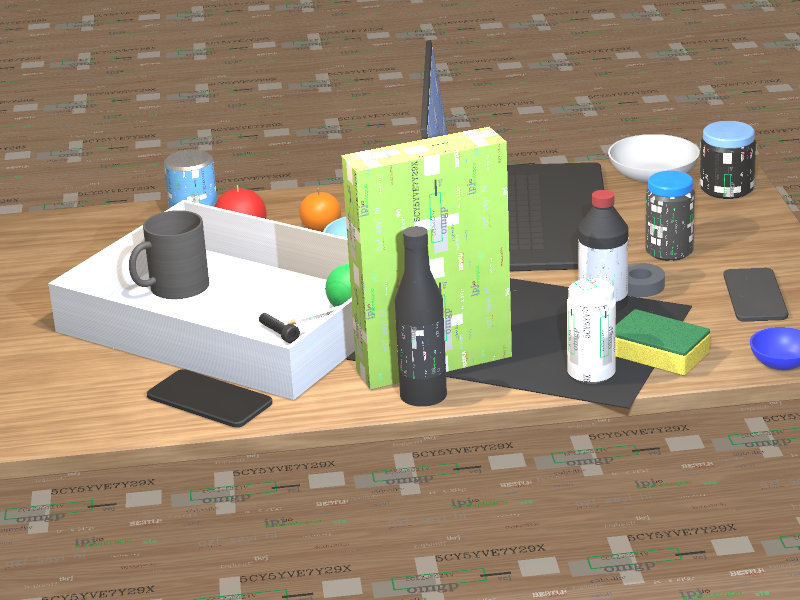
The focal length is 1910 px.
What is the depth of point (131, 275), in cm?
267.2
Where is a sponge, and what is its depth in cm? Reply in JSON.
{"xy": [661, 342], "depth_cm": 245.7}
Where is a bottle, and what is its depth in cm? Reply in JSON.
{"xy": [420, 326], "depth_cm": 236.4}
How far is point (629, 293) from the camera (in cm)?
265.1
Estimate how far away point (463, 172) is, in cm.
236.9
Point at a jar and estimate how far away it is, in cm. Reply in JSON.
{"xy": [670, 215], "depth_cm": 270.2}
